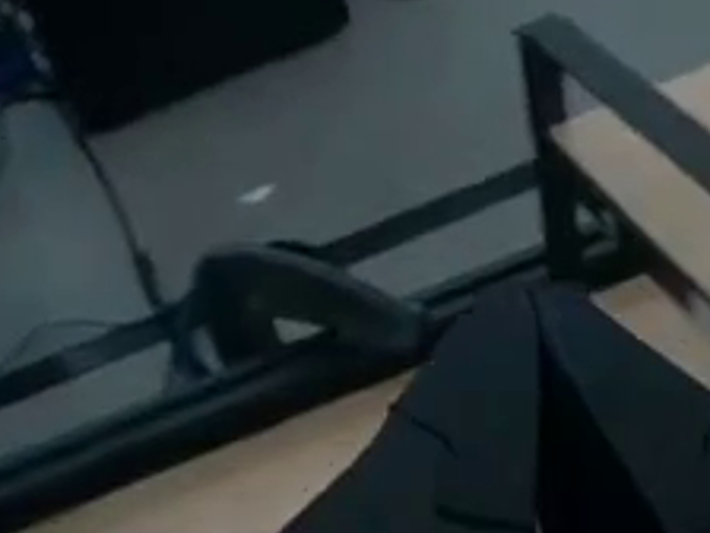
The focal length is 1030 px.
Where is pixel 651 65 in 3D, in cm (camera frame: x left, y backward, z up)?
(-55.6, -186.1, 37.6)

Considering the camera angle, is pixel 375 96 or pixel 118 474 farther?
pixel 375 96

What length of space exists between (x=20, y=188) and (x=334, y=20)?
0.706 metres

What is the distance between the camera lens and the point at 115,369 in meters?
1.586

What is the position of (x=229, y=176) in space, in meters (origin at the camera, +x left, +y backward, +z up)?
(0.224, -1.889, 0.167)

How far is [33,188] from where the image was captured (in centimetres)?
199.6

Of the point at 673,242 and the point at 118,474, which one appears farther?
the point at 118,474

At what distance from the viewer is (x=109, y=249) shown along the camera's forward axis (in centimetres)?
180.6

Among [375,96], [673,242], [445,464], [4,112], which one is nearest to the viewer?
[445,464]

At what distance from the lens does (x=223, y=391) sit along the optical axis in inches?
15.79

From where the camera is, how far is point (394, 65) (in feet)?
6.717

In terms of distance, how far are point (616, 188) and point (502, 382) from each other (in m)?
0.164

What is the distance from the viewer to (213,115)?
2.046 m

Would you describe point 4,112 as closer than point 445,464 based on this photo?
No

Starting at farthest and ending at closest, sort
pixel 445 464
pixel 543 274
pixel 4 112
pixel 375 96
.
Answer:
pixel 4 112 → pixel 375 96 → pixel 543 274 → pixel 445 464

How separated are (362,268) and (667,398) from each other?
5.094ft

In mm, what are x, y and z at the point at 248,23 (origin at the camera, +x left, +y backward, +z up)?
(211, -2054, 489)

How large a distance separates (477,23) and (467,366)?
2093 mm

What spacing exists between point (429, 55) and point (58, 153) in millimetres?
760

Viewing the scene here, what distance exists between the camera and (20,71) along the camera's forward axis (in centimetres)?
219.7

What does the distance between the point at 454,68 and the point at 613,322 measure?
1947 mm

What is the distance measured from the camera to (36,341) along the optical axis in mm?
1675

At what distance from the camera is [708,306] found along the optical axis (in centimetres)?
20.9
